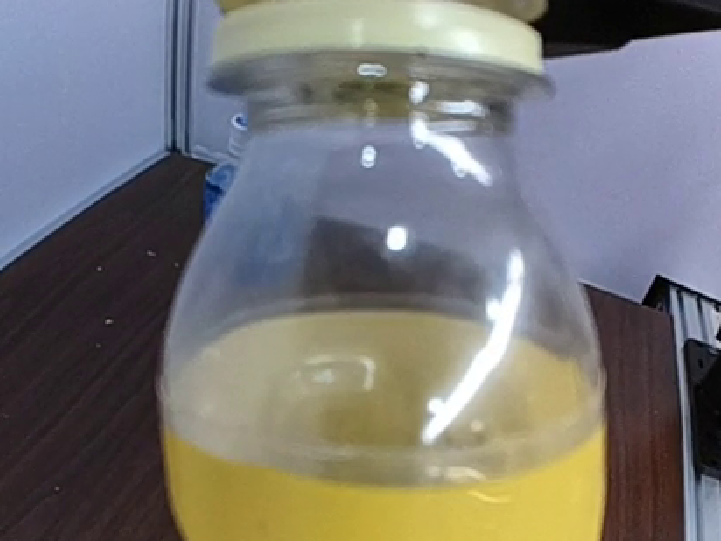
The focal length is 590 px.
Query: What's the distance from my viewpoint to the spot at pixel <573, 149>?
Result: Roughly 65.8 cm
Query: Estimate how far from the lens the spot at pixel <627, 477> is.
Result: Roughly 44.2 cm
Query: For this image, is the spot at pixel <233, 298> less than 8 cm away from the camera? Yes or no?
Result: Yes
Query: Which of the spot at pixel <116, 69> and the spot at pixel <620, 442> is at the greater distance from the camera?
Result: The spot at pixel <116, 69>
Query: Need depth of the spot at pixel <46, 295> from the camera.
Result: Roughly 52.7 cm
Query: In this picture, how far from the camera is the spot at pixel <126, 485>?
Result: Roughly 37.8 cm
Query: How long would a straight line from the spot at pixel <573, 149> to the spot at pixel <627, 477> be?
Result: Roughly 38.5 cm
